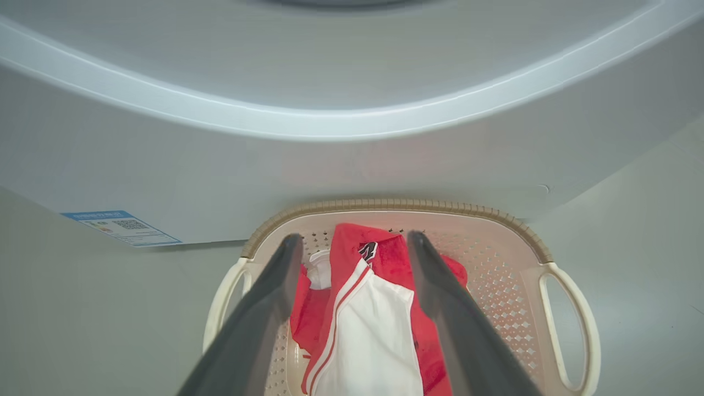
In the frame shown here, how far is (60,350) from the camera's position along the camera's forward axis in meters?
0.267

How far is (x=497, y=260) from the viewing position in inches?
9.73

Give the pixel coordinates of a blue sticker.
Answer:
(121, 227)

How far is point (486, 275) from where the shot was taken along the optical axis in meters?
0.261

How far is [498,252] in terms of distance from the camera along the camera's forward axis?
24.5cm

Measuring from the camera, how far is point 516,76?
0.168 m
